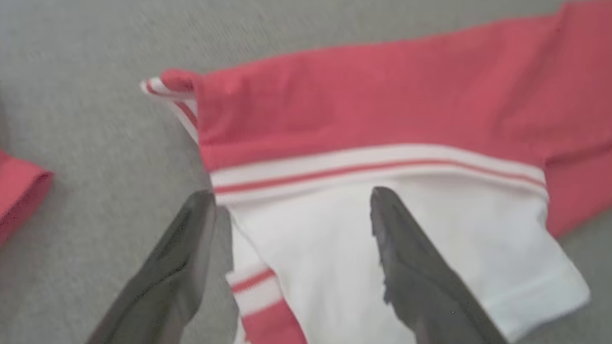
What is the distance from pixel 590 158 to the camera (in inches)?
8.72

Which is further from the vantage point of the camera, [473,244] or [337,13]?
[337,13]

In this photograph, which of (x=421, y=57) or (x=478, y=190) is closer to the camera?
(x=478, y=190)

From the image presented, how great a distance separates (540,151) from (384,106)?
8.6cm

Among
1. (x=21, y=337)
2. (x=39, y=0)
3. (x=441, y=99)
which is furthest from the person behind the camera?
(x=39, y=0)

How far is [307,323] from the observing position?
158 mm

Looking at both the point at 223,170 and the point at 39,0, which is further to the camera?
the point at 39,0

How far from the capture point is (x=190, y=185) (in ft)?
0.63

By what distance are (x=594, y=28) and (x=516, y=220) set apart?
177mm

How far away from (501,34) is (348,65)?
110 mm

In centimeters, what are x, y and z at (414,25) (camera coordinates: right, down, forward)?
(7.1, -9.6, 26.3)

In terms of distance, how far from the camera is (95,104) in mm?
207

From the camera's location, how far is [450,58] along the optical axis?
0.744ft

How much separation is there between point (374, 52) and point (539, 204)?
11.2 centimetres

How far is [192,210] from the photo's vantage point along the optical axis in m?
0.09

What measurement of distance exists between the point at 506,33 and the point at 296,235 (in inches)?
7.45

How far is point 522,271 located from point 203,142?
152 mm

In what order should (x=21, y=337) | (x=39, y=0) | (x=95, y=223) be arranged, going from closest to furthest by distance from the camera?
(x=21, y=337) < (x=95, y=223) < (x=39, y=0)

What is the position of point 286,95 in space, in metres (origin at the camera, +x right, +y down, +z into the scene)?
(-0.009, -0.036, 0.187)

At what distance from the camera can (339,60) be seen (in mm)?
209

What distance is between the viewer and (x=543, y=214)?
19.5 centimetres

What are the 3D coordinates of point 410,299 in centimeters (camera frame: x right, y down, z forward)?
(2.1, 2.5, 8.0)

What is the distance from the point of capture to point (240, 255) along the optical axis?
0.17 metres
